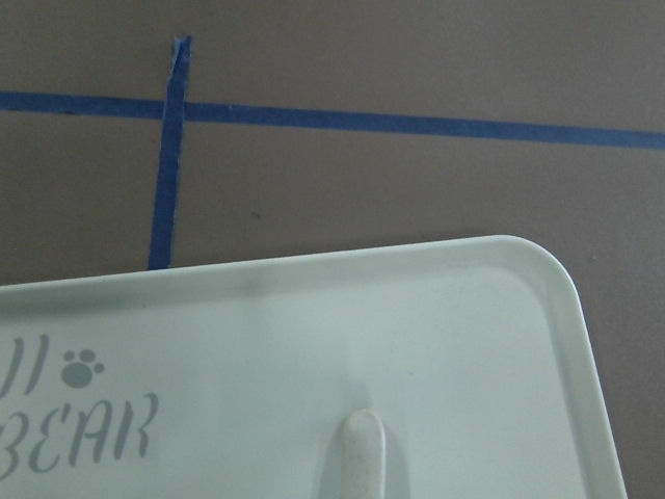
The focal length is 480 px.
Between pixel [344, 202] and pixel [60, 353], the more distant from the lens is pixel [344, 202].
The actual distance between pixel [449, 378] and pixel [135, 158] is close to 17 cm.
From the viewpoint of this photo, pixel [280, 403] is 20 cm away.
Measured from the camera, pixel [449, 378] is 21 cm away.
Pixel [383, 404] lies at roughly 21 cm from the camera.
